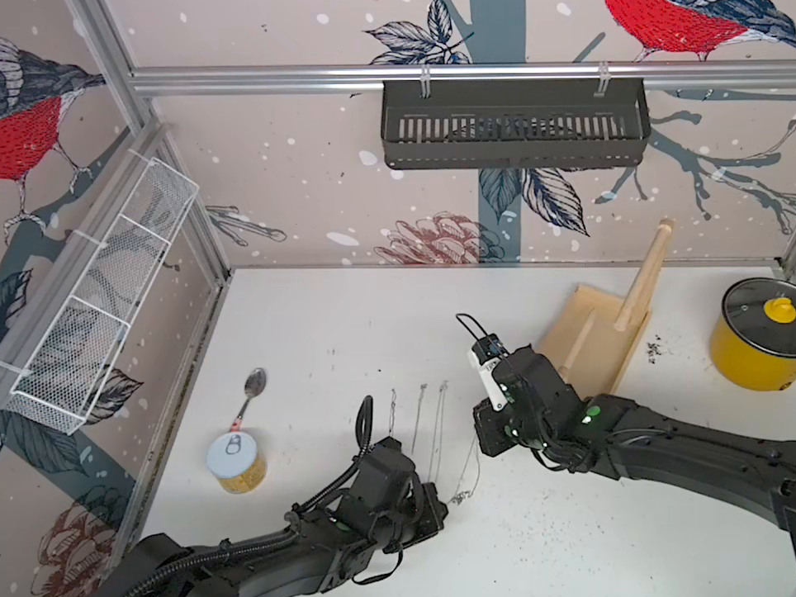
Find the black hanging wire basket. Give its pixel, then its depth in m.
(479, 123), 1.069 m
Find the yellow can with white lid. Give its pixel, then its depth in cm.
(233, 458), 90.7 cm
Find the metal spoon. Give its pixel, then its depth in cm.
(255, 381), 103.5 cm
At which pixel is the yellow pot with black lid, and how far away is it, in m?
(769, 330), 0.971 m
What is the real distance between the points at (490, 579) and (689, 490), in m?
0.387
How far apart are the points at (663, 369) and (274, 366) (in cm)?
69.5
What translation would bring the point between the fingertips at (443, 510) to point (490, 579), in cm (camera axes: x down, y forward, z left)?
8.0, -5.2, -6.8
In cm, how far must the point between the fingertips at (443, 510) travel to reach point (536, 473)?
15.6
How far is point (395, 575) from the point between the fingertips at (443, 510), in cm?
15.7
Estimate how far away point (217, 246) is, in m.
1.228
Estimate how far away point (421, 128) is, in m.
0.951
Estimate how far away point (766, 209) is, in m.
1.176
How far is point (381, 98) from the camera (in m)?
0.907
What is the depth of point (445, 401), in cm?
103.3
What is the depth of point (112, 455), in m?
0.931
